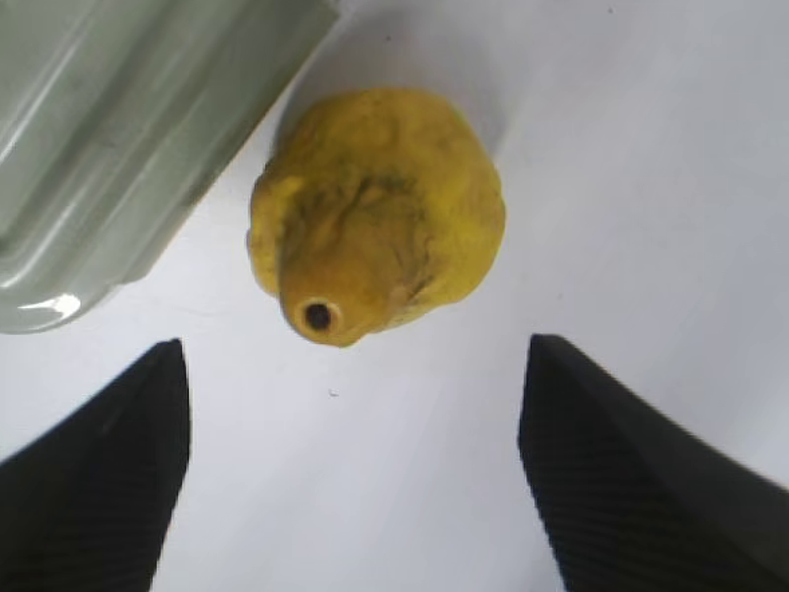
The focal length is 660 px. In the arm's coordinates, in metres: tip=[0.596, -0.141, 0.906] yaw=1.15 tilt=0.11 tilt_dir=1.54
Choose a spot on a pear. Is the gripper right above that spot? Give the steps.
Pear: pixel (382, 217)
Going straight down, the gripper lands at: (347, 340)
Error right in the image ≈ 0.010 m
Error up in the image ≈ 0.020 m
Image right, in the arm's axes = (cos(yaw), sin(yaw)) = (cos(1.15), sin(1.15)) = (0.408, 0.913)
Image up, in the arm's axes = (-sin(yaw), cos(yaw)) = (-0.913, 0.408)
Move = error right × image right + error up × image up = 0.010 × (0.408, 0.913) + 0.020 × (-0.913, 0.408) = (-0.014, 0.017) m
Goal = tip + move = (0.596, -0.141) + (-0.014, 0.017) = (0.582, -0.124) m
Length of the move = √((-0.014)² + 0.017²) = 0.022 m
Lined up (within 0.02 m)? 0.022 ≥ 0.02, so no
